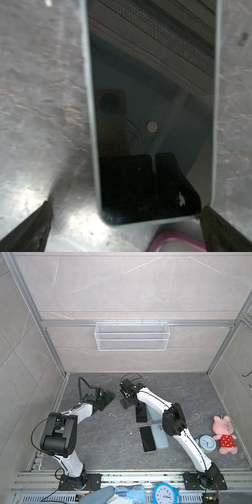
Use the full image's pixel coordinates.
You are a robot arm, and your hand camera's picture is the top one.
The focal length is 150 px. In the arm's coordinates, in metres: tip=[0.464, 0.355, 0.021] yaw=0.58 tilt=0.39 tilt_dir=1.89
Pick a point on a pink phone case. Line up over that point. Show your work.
Pink phone case: pixel (175, 245)
Going straight down, the gripper lands at: (123, 205)
Offset right in the picture ~ 0.034 m
Offset up in the picture ~ -0.026 m
Picture right, in the arm's axes = (cos(yaw), sin(yaw)) = (cos(0.58), sin(0.58)) = (0.836, 0.548)
Picture up, in the arm's axes = (-sin(yaw), cos(yaw)) = (-0.548, 0.836)
Move = offset right * picture right + offset up * picture up = 0.034 * (0.836, 0.548) + (-0.026) * (-0.548, 0.836) = (0.043, -0.003) m
Goal = tip + move = (0.464, 0.355) + (0.043, -0.003) = (0.507, 0.352) m
Length of the move = sqrt(0.043**2 + (-0.003)**2) = 0.043 m
Lined up before the move (within 0.02 m)? 0.043 >= 0.02, so no
